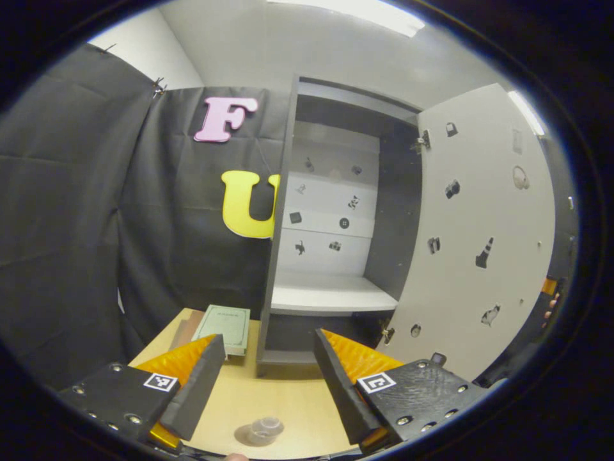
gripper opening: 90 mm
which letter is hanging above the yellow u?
the pink letter f is above the yellow u.
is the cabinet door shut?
no, the cabinet door is wide open.
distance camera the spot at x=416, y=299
around 44.7cm
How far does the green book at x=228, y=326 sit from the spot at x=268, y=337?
around 16.2cm
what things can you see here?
i can see an open cabinet with stickers in it, a pink letter f, a yellow letter u, some books, a small clear object on the table and black curtains.
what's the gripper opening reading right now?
the gripper opening reads 90 mm.
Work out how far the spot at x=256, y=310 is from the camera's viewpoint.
around 91.4cm
